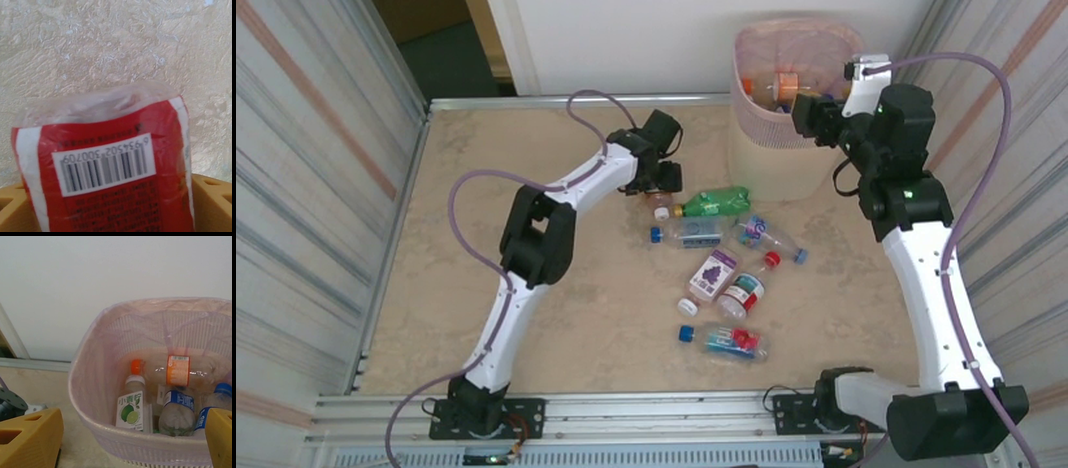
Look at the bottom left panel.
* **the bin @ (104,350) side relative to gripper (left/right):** left
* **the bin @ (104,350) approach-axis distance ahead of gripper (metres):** 0.229
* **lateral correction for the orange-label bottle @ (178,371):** right
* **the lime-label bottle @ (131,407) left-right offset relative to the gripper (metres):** 0.005 to the left
